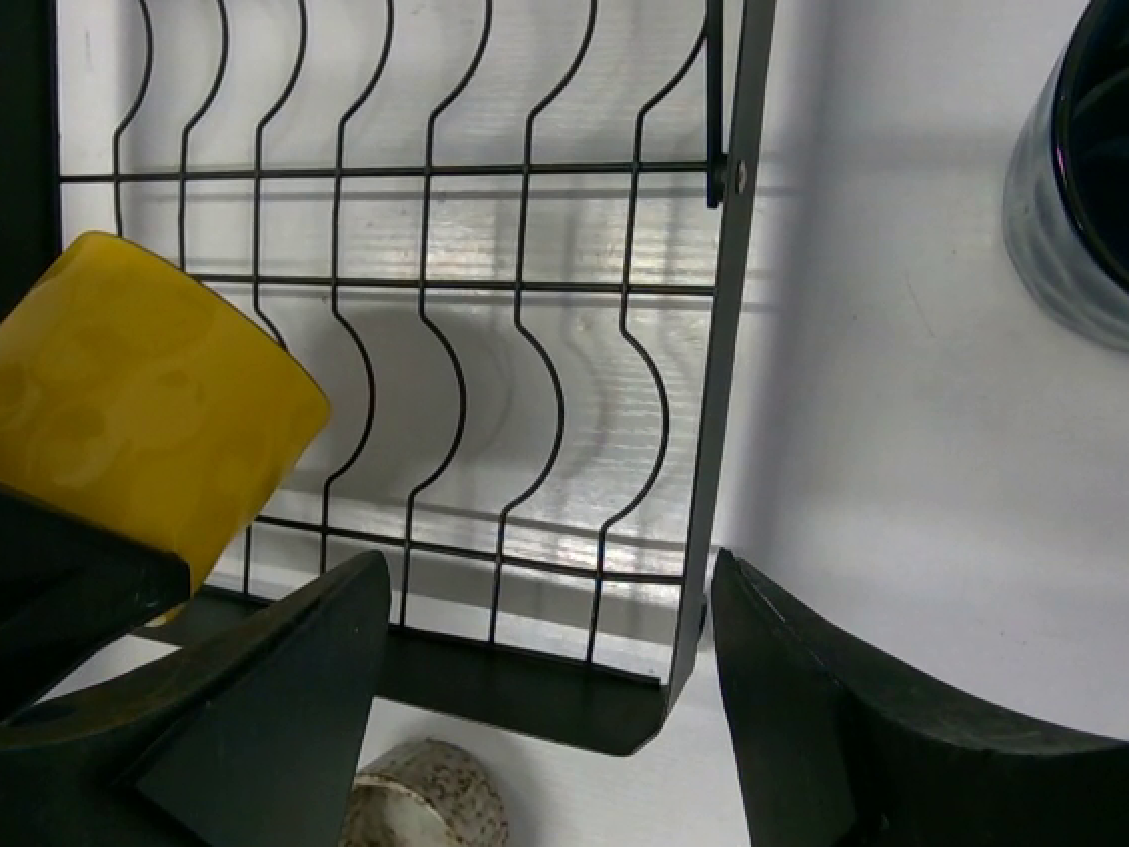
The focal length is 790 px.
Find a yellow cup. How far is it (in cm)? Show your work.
Pixel: (125, 401)
Edges: (55, 508), (217, 296)
Apparent size = sqrt((217 - 55)^2 + (508 - 296)^2) = 267 px
True size: about 6.5 cm
Distance = focal length * true size / apparent size = 790 * 6.5 / 267 = 19.2 cm
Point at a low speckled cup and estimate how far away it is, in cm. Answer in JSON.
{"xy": [441, 795], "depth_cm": 28.0}
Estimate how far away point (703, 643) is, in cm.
27.2
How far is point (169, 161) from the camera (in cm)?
32.6
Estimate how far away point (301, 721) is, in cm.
10.4
